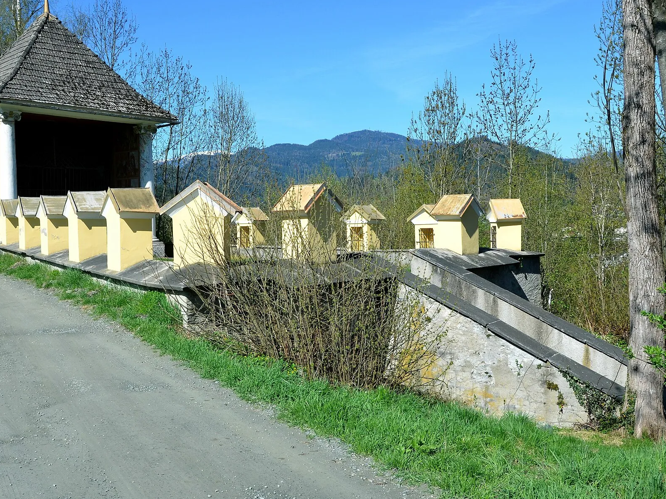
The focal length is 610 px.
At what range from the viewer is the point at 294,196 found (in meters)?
7.22

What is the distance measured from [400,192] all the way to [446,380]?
472 inches

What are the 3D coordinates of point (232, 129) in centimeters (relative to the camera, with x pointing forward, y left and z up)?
(2712, 446, 533)

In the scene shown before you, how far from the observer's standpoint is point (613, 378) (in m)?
9.33

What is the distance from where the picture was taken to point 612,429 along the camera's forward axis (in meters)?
8.04

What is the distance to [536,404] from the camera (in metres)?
8.69

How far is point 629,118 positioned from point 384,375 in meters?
4.16

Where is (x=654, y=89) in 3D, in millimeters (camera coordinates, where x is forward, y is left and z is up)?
(7228, -3754, 1870)

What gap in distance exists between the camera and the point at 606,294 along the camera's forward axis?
14.9 metres

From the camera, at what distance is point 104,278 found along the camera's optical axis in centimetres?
1038

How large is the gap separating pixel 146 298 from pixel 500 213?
8.27m

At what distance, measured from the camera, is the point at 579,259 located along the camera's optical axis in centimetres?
1690

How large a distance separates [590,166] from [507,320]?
10.5m

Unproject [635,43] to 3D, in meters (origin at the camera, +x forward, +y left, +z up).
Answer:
(7.22, -3.54, 2.42)

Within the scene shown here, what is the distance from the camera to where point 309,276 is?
6.96 m

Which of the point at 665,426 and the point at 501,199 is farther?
the point at 501,199

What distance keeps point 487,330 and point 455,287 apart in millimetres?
1509

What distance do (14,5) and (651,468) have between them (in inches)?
1246

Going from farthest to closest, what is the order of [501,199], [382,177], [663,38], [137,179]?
[382,177]
[137,179]
[501,199]
[663,38]

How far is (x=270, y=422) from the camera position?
5.52 metres

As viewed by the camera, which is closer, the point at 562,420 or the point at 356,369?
the point at 356,369

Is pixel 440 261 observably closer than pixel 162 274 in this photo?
No

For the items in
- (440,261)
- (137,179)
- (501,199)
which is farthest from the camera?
(137,179)
